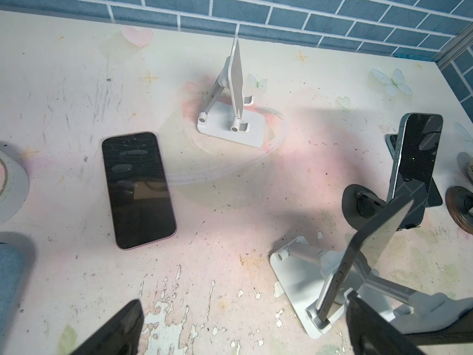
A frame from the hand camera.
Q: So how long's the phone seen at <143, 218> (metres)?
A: 0.147 m
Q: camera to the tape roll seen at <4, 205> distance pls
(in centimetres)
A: 22.5 cm
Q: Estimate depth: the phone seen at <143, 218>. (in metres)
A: 0.267 m
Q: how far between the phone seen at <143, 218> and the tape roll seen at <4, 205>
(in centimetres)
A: 14.0 cm
